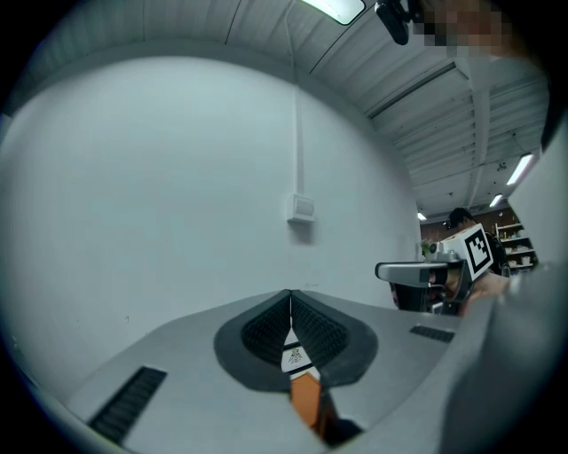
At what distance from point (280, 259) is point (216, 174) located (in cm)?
33.0

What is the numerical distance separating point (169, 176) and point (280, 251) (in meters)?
0.406

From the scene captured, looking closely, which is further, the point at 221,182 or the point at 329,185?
the point at 329,185

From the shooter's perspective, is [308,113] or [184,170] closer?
[184,170]

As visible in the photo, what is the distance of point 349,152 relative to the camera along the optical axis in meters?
0.712

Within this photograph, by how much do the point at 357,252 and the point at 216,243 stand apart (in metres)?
0.599

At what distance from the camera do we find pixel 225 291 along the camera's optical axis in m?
0.333

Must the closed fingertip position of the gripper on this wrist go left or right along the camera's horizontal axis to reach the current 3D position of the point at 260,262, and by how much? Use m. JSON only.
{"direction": "left", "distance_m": 0.083}

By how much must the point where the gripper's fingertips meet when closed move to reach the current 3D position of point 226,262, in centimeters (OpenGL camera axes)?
(-17.1, -4.6, -23.8)

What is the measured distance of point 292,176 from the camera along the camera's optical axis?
48.8 cm

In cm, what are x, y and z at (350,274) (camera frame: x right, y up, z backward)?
(29.3, -22.0, -55.6)

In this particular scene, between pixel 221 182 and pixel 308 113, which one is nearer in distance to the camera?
pixel 221 182

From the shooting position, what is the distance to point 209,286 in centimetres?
31.7

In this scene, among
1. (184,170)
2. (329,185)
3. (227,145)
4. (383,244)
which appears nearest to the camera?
(184,170)

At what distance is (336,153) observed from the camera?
646 millimetres

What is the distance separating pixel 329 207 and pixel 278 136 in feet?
1.212

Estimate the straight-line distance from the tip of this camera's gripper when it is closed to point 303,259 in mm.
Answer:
360

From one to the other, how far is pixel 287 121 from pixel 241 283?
68.8cm

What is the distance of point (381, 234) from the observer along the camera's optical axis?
2.431 feet

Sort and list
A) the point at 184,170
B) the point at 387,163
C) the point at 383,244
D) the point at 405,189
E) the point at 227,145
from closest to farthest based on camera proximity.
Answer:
the point at 184,170, the point at 227,145, the point at 383,244, the point at 387,163, the point at 405,189

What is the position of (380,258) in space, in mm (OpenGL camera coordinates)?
(572, -196, -701)

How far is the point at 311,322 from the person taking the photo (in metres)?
0.077

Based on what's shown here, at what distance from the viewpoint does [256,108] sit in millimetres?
463

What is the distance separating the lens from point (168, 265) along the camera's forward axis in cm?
27.6

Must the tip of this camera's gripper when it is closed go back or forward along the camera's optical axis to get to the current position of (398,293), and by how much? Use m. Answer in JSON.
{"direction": "forward", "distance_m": 0.056}

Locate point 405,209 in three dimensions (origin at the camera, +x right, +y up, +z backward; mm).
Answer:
(1197, 165, -1077)

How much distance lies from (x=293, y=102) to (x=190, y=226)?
2.558ft
